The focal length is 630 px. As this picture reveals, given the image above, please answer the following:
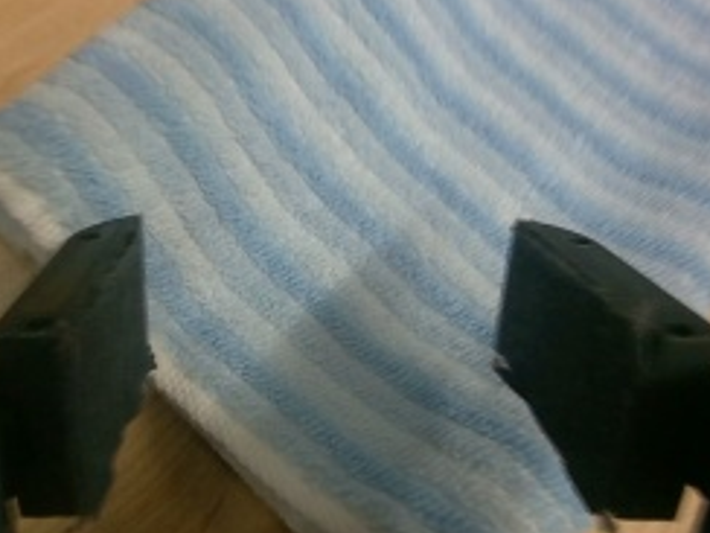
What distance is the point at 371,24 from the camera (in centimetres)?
14.4

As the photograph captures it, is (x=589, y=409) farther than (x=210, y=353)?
No

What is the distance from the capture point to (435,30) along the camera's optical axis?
15.4 cm

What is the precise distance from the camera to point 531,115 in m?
0.162

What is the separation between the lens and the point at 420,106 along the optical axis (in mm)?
147

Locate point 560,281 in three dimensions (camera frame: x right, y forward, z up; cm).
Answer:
(2.7, 8.9, -0.2)

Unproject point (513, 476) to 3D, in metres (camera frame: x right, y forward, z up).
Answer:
(0.025, 0.108, -0.034)

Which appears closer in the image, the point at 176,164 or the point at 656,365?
the point at 656,365

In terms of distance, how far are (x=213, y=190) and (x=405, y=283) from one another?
4.1 cm

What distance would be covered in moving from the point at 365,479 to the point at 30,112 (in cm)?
8.5

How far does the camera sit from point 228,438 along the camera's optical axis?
0.332 feet

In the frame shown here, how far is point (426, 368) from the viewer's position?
0.385 ft

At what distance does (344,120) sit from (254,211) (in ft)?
0.103

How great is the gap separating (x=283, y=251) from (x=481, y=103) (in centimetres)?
6.8

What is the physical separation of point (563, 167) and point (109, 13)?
0.115m

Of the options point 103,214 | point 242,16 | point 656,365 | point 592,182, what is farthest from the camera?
point 592,182

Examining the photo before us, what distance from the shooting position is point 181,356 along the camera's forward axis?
0.342ft

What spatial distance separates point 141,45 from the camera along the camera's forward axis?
118 mm

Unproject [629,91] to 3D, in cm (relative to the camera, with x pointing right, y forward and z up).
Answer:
(7.1, 17.6, 4.6)

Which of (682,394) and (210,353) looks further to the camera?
(210,353)

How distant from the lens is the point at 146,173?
11.0 cm

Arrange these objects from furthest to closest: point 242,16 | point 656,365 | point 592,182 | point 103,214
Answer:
point 592,182 > point 242,16 > point 103,214 > point 656,365

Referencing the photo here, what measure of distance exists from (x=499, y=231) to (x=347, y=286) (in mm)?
40
